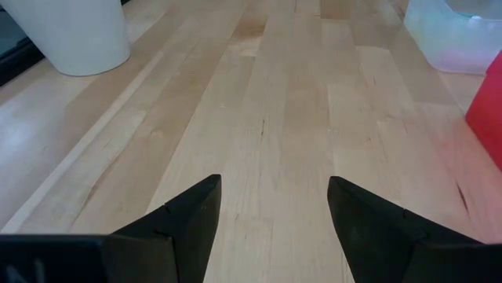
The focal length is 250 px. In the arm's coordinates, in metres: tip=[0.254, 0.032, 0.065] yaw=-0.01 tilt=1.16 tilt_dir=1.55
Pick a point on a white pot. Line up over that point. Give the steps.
White pot: at (74, 28)
Going straight down, the gripper lands at: (267, 261)
Gap right in the picture ≈ -0.205 m
Gap up in the picture ≈ 0.218 m
Picture right, in the arm's axes = (cos(yaw), sin(yaw)) = (cos(-0.01), sin(-0.01)) = (1.000, -0.010)
Picture up, in the arm's axes = (-sin(yaw), cos(yaw)) = (0.010, 1.000)
Move = gap right × picture right + gap up × picture up = -0.205 × (1.000, -0.010) + 0.218 × (0.010, 1.000) = (-0.203, 0.220) m
Target = tip + move = (0.254, 0.032) + (-0.203, 0.220) = (0.051, 0.252) m
Length of the move = √((-0.203)² + 0.220²) = 0.299 m
Lined up before moving (within 0.02 m)? 0.299 ≥ 0.02, so no
